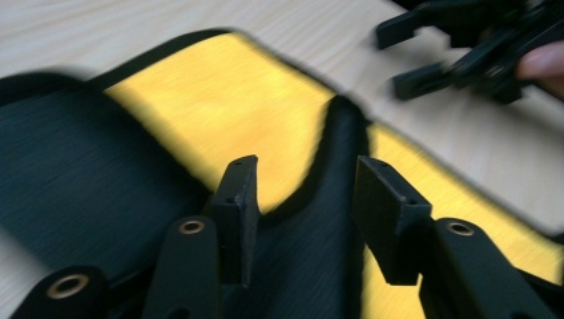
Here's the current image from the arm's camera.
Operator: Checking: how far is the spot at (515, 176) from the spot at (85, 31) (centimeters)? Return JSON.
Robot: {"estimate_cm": 33.6}
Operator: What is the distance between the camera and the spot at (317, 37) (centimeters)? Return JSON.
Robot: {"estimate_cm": 26.5}
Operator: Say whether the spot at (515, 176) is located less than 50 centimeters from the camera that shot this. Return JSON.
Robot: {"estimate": true}
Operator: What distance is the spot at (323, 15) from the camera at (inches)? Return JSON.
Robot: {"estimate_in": 11.6}
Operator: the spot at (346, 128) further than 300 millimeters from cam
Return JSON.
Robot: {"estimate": false}
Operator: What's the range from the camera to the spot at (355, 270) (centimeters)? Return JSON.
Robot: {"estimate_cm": 14.5}
